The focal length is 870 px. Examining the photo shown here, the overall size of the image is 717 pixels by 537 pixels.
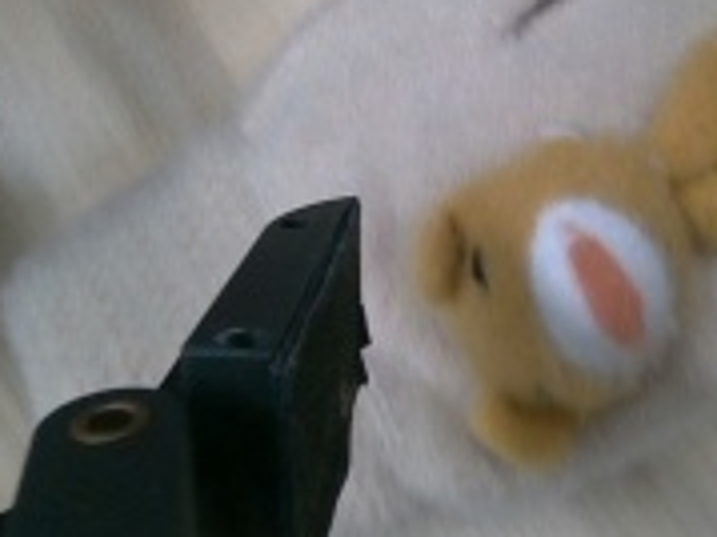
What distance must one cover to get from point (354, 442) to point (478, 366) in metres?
0.033

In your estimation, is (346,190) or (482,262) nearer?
(482,262)

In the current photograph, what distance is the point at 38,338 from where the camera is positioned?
167 mm

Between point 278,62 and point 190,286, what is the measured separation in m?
0.043

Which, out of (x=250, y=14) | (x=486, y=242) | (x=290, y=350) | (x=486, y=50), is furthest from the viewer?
(x=250, y=14)

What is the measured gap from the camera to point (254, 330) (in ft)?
0.245

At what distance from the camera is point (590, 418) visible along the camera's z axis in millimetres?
133

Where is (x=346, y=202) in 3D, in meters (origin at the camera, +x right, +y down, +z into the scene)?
(-0.001, -0.008, 0.103)

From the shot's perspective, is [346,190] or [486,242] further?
[346,190]

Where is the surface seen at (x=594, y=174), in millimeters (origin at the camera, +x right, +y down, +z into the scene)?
(34, -13, 121)

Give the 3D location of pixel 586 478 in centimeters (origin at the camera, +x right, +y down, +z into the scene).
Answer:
(4.2, 3.8, 15.9)

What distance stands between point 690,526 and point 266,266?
0.106 m

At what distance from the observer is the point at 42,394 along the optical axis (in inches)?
6.44

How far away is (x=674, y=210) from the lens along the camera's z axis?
12.7cm

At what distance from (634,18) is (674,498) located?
3.39 inches

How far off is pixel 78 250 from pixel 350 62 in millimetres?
61

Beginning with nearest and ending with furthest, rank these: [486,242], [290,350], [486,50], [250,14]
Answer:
[290,350]
[486,242]
[486,50]
[250,14]

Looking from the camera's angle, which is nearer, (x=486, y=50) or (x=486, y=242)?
(x=486, y=242)

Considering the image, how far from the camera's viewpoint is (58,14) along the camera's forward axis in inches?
8.41

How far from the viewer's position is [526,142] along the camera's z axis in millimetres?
138

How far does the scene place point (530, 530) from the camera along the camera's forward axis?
6.37 inches

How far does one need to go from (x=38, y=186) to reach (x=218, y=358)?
0.151 m

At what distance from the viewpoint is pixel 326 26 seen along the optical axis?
0.507 feet
